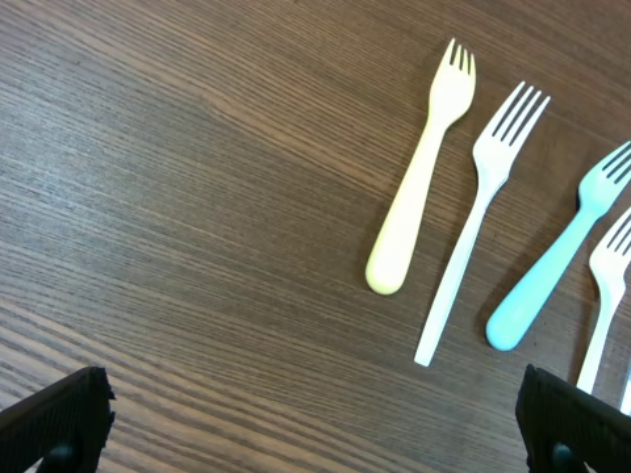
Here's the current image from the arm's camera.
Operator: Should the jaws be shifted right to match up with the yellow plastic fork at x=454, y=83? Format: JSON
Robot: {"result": true}
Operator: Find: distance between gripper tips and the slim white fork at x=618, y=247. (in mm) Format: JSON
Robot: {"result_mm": 260}
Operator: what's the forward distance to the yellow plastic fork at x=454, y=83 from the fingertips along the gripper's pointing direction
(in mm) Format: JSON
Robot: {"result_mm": 191}
